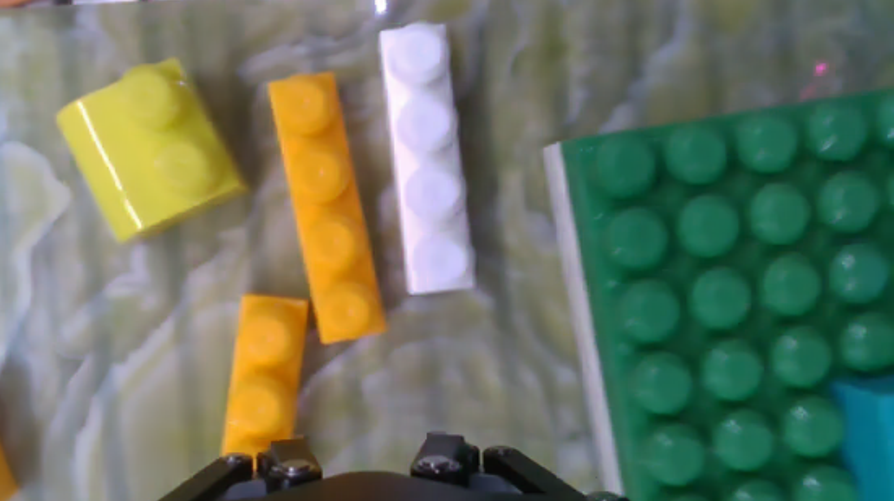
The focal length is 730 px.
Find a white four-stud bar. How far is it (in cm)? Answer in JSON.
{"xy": [416, 54], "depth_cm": 33.1}
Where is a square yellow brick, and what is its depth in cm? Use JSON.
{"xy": [150, 151], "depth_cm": 31.9}
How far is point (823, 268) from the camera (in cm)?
32.4
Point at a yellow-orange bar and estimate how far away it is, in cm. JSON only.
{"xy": [304, 96], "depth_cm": 32.8}
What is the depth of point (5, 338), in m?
0.359
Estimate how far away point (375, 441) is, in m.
0.370
